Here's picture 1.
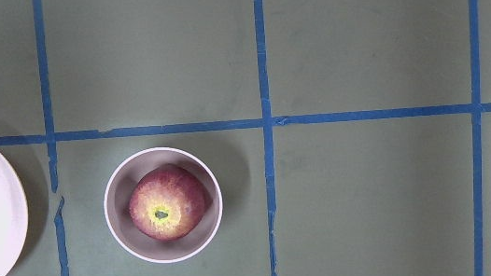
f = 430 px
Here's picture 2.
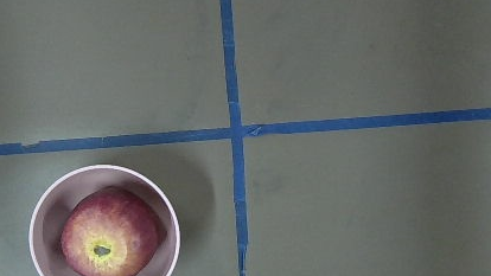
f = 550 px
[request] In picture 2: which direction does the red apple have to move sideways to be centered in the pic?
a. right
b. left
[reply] a
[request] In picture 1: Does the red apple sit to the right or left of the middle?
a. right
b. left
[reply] b
